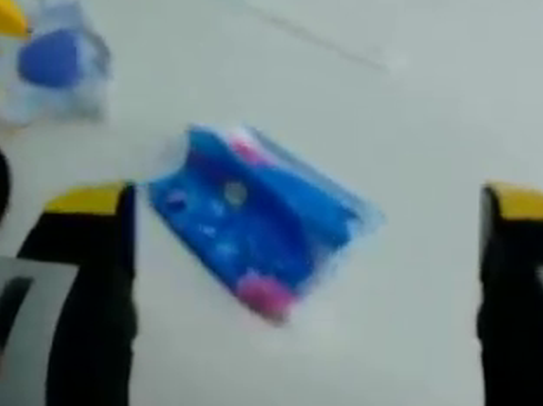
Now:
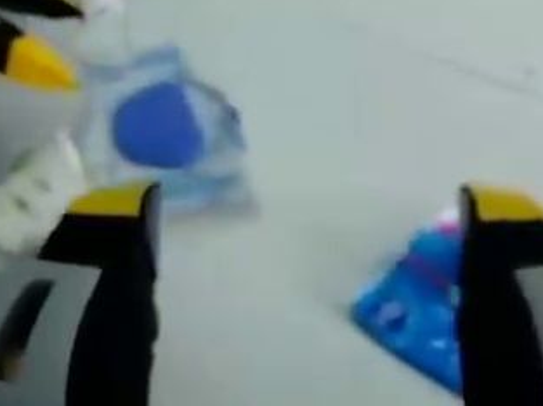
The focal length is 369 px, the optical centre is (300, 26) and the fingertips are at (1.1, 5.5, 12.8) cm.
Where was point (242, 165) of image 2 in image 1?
[102, 88]
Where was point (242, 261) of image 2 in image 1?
[84, 152]
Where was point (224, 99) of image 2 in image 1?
[103, 44]
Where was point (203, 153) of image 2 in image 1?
[78, 79]
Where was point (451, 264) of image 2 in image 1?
[221, 161]
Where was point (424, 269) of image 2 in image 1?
[204, 164]
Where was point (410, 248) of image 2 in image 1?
[191, 143]
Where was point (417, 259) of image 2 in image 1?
[198, 154]
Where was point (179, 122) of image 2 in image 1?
[67, 57]
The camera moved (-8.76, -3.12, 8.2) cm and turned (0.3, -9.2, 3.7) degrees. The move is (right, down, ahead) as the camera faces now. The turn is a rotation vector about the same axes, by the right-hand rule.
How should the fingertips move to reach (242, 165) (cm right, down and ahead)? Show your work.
Match in image 1: (102, 88)
Lens distortion: large, but it mostly cancels out here
Without the rotation = (102, 88) rotated by (-0.3, 9.2, -3.7) degrees = (177, 96)
Disparity in y = 96 - 165 = -69 px
Pixels from centre = 96 - 26 = 70 px
Depth = (focal length * move down - pixels from centre * move ahead) / disparity = (369 * (-3.12) - 70 * 8.2) / (-69) = (-1151.28 - 574) / (-69) = -1725.28 / (-69) = 25.0 cm
Right of the camera ~ -4.2 cm
Down from the camera ~ 10.0 cm
From the fingertips = (right, down, depth) - fingertips = (-4.2, 10.0, 25.0) - (1.1, 5.5, 12.8) = (-5.3, 4.5, 12.2) cm
Would the fingertips close on that exact spot? no
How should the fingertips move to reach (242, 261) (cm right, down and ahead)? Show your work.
Match in image 1: (84, 152)
Lens distortion: too large to triangulate
Depth ~ 19.0 cm
Right of the camera ~ -3.6 cm
Down from the camera ~ 14.3 cm
From the fingertips = (right, down, depth) - fingertips = (-3.6, 14.3, 19.0) - (1.1, 5.5, 12.8) = (-4.7, 8.8, 6.2) cm
Would the fingertips close on that exact spot? no
